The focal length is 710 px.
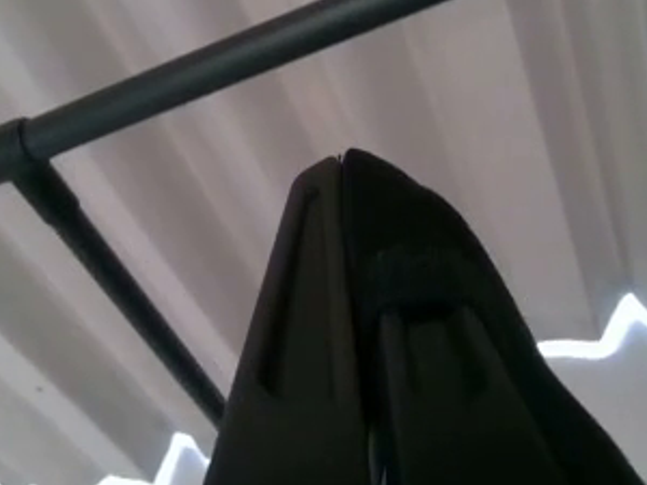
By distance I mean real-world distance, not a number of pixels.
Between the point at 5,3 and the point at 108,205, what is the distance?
33.6 cm

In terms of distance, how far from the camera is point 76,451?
1479 mm

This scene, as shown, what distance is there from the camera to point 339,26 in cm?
30.6

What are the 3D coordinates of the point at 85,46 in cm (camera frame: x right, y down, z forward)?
(-31.2, -25.6, 88.4)

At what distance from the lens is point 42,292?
1.197 meters

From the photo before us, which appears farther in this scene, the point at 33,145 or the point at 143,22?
the point at 143,22

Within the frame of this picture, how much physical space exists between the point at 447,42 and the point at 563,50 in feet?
0.554

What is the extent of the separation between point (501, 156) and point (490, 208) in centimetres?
10.5

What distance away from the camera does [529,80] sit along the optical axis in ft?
3.326

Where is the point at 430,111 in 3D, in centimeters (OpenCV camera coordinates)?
(15.3, -19.3, 103.2)

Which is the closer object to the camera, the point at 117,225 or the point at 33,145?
the point at 33,145

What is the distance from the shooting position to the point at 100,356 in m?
1.330

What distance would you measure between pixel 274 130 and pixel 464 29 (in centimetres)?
29.9

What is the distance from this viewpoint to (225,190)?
3.554ft

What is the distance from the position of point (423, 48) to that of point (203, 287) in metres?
0.540

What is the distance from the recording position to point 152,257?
113.2 centimetres

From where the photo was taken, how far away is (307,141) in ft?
3.406

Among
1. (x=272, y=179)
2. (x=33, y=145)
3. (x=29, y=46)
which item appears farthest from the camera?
(x=272, y=179)

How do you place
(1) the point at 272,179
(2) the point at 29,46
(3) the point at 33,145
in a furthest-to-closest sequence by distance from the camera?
(1) the point at 272,179 → (2) the point at 29,46 → (3) the point at 33,145

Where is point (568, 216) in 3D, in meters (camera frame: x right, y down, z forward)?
(0.406, -0.045, 1.203)

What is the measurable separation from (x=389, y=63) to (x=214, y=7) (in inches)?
9.97

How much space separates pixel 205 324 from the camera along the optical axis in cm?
125.1
